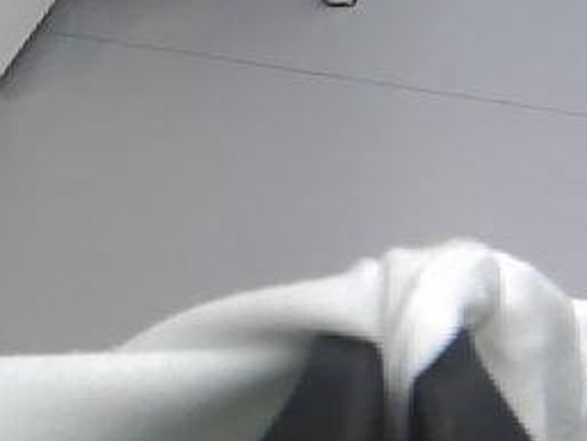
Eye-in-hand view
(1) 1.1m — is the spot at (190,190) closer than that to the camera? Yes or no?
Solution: no
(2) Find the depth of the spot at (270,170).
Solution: The spot at (270,170) is at a depth of 1.94m.
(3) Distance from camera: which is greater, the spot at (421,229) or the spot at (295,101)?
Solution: In terms of distance to the camera, between the spot at (421,229) and the spot at (295,101) the larger belongs to the spot at (295,101).
